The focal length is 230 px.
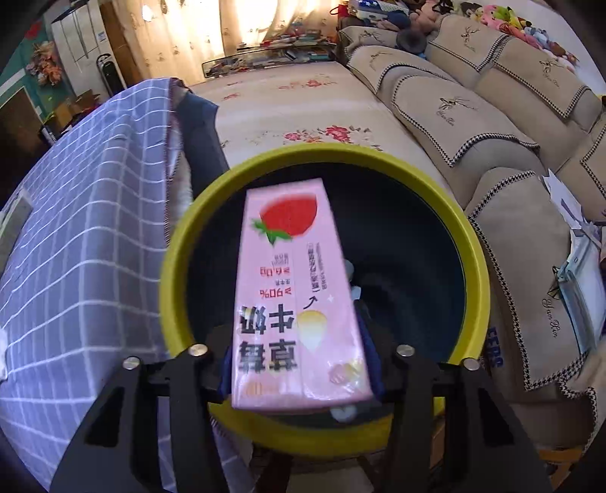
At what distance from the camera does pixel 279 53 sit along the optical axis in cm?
158.3

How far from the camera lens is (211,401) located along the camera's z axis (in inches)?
2.45

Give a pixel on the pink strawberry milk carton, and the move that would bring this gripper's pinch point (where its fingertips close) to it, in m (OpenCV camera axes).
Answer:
(295, 288), offset (-0.003, -0.019, -0.032)

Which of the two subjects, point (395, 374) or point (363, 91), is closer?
point (395, 374)

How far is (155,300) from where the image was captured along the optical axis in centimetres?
13.9

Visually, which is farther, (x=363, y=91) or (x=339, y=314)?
(x=363, y=91)

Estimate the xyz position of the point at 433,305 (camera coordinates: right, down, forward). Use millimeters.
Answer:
(112, 48, 172)

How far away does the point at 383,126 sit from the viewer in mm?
991

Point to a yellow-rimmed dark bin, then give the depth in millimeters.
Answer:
(182, 273), 147 millimeters

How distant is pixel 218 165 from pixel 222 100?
1.260m

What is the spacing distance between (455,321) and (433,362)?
0.092m

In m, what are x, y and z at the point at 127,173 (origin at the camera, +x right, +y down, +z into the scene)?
(-0.157, -0.067, 0.159)

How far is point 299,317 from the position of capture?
89 mm

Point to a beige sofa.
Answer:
(492, 114)

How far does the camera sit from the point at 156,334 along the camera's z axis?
123mm

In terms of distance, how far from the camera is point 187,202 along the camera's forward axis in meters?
0.221

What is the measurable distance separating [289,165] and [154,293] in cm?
15.0

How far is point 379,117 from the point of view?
3.408 ft

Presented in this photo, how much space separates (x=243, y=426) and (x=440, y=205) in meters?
0.200

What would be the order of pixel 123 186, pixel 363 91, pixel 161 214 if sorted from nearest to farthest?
pixel 123 186 < pixel 161 214 < pixel 363 91
